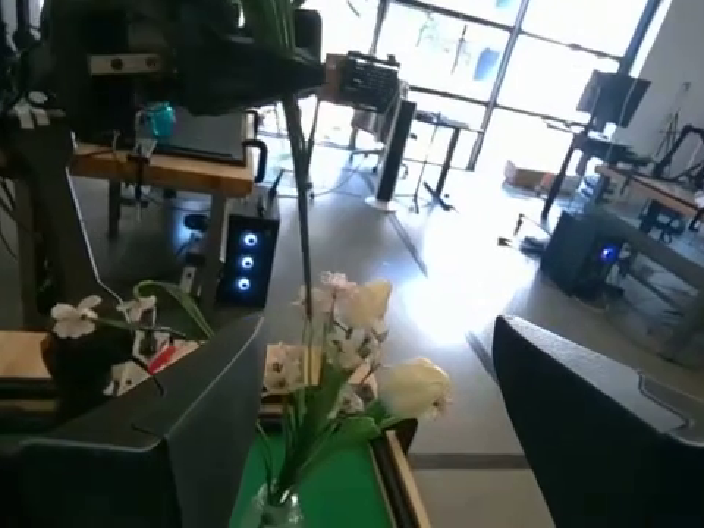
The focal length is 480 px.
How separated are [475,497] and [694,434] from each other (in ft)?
5.914

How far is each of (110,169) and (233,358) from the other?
1508mm

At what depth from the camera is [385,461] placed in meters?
0.618

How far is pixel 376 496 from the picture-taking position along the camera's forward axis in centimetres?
57.5

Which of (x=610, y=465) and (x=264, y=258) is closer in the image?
(x=610, y=465)

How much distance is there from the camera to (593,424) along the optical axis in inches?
2.93

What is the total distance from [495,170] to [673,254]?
239.9 cm

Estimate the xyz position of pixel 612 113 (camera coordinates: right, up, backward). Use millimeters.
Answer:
(1986, 1147, -3620)

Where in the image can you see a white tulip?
(409,387)

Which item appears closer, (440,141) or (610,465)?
(610,465)

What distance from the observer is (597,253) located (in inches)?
128.43

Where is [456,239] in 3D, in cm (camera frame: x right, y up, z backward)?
(84.4, 19.6, -385.7)

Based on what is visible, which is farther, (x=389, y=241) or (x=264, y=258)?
(x=389, y=241)

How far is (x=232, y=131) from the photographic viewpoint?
1844 mm

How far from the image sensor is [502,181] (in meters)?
5.053

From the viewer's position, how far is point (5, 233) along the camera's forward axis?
235.3 centimetres

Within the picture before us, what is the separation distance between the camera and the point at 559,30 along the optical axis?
14.876 feet

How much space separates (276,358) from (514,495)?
1.649m
